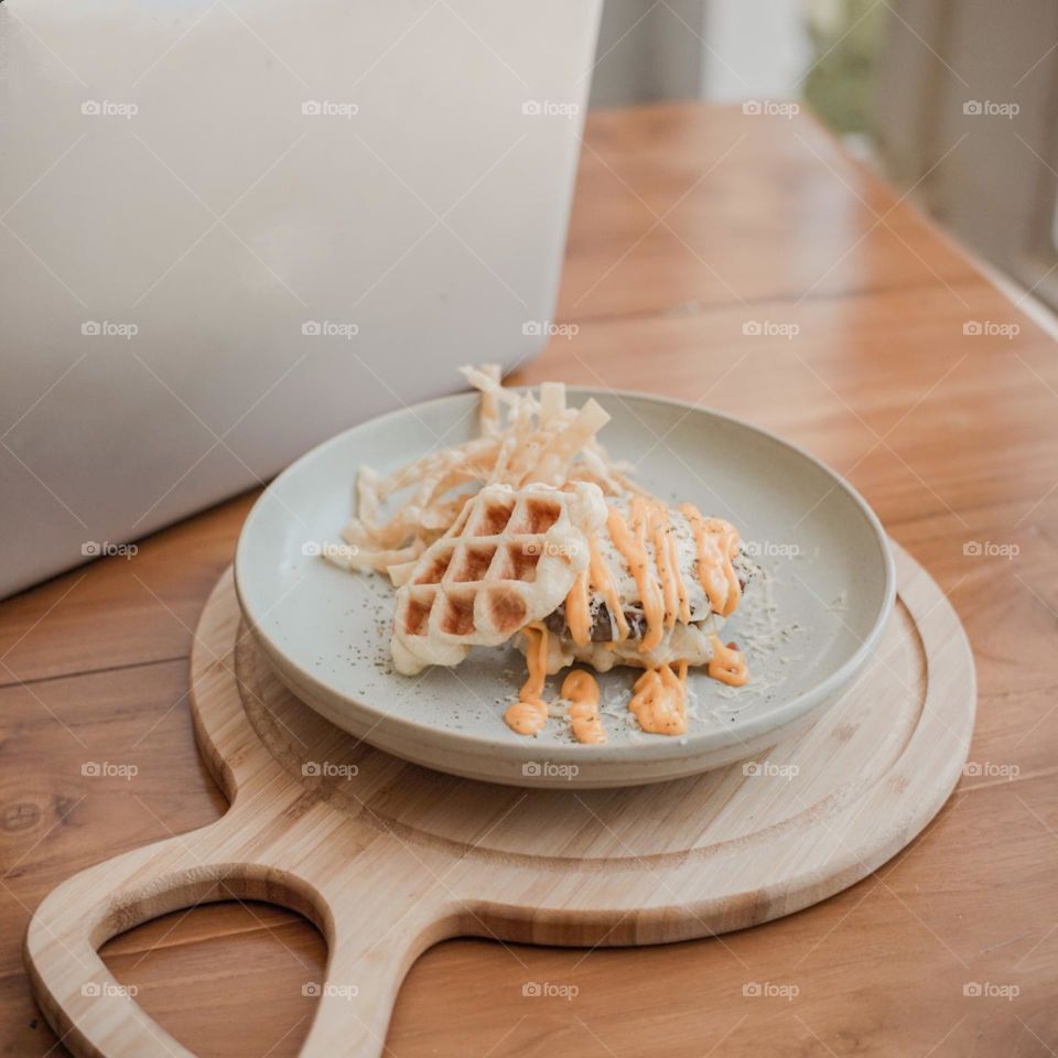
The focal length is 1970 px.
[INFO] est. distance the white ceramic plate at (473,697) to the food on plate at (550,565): 2.0 inches
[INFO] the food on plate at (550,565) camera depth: 25.2 inches
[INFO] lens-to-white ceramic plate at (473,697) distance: 25.7 inches
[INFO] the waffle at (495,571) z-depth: 25.7 inches
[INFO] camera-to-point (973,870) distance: 24.5 inches
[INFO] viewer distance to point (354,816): 24.7 inches
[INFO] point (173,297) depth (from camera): 27.7 inches
